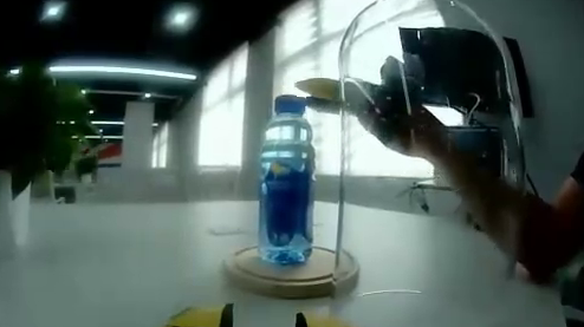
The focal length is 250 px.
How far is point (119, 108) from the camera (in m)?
4.459
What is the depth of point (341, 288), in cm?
26.0
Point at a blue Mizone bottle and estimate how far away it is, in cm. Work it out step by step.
Pixel: (287, 154)
Edges: (261, 179), (314, 181)
Apparent size = √((314 - 261)² + (181 - 179)²) = 53 px
Real size ≈ 6.5 cm
Distance from the camera = focal length · real size / apparent size = 250 · 6.5 / 53 = 30.7 cm
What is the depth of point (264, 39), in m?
2.778
